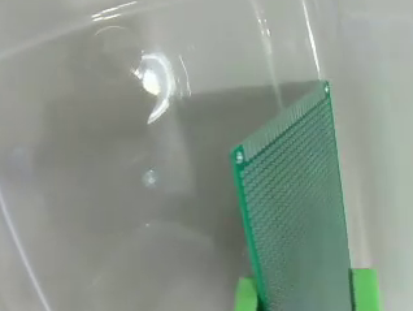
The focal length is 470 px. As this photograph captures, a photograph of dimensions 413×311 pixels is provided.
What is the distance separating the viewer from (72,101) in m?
0.167

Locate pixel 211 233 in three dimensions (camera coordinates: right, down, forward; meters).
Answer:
(0.002, 0.032, 0.192)

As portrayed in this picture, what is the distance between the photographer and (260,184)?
12.4cm

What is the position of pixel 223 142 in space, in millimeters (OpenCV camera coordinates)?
(6, -5, 184)

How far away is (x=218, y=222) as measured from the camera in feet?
0.630

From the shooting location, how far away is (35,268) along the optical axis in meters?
0.178

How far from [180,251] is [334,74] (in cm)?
9.6

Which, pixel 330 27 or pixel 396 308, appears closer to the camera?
pixel 330 27

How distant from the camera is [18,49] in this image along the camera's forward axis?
6.22 inches

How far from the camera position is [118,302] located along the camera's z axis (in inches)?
7.48

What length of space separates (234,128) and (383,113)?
60mm

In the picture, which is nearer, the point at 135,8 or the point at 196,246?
the point at 135,8

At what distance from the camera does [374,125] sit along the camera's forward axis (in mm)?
186

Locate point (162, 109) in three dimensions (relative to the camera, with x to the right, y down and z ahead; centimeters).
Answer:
(-1.6, -1.7, 17.6)

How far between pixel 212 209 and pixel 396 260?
9.0cm

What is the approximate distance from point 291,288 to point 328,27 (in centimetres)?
10.4

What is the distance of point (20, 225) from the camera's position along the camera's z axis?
6.80 inches

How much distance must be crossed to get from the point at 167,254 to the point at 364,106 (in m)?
0.102

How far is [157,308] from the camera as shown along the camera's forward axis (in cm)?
19.6

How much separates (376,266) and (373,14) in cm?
12.2

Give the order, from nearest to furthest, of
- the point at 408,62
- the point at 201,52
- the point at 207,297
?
1. the point at 408,62
2. the point at 201,52
3. the point at 207,297

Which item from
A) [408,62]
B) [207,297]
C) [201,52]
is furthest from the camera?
[207,297]
